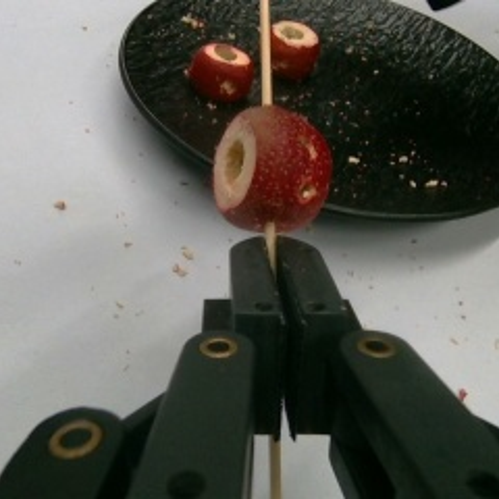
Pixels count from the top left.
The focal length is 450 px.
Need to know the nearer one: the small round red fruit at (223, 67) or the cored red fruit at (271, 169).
cored red fruit
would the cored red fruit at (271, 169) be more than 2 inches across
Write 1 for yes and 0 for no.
0
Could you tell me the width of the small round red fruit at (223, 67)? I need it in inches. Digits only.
1.2
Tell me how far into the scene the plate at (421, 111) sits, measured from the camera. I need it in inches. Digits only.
9.2
